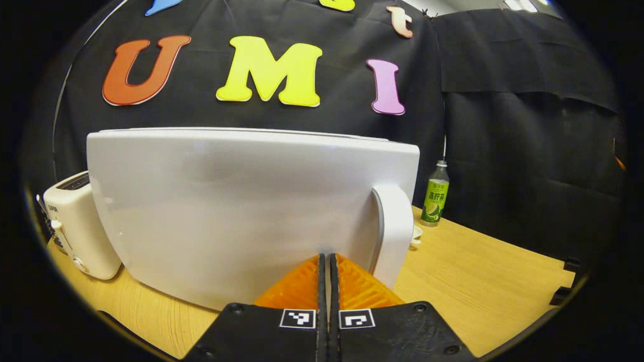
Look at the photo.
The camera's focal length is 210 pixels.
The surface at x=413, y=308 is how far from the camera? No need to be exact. 6 cm.
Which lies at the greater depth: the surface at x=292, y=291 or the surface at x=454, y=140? The surface at x=454, y=140.
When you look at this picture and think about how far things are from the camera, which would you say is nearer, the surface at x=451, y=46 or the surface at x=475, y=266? The surface at x=475, y=266.
